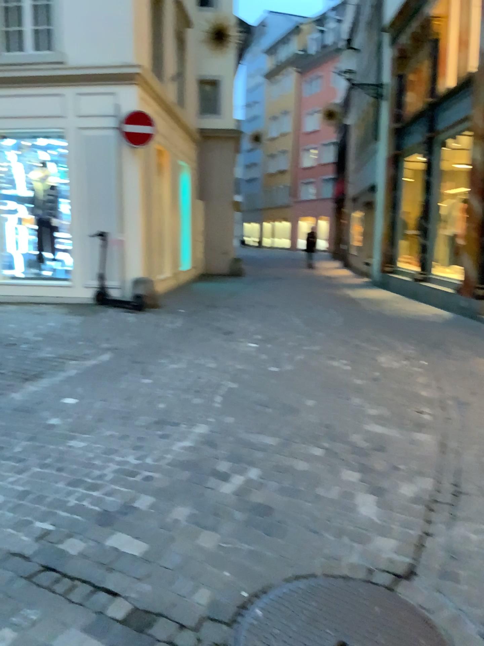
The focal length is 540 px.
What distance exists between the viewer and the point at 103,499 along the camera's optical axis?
256 centimetres

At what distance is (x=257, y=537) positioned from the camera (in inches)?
90.9

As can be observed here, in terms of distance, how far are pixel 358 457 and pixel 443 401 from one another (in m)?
1.32

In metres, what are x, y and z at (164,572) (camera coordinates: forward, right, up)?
(2.07, -0.30, -0.98)

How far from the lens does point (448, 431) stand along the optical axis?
351 cm

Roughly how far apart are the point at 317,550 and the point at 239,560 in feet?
1.09

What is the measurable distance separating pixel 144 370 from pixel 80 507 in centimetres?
232

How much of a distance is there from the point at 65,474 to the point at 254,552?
117cm

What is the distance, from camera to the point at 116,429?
3.45 m

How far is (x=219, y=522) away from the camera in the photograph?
2.41 metres

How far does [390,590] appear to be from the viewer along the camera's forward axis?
79.2 inches

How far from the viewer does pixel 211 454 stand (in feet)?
10.1

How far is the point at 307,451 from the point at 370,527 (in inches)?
31.0

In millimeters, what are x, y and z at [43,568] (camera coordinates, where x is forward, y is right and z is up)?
(2066, -760, -965)

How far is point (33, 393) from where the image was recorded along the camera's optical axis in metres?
4.23

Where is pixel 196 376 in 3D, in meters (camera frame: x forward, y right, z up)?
(4.62, -0.38, -0.51)

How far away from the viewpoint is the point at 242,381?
4469 mm
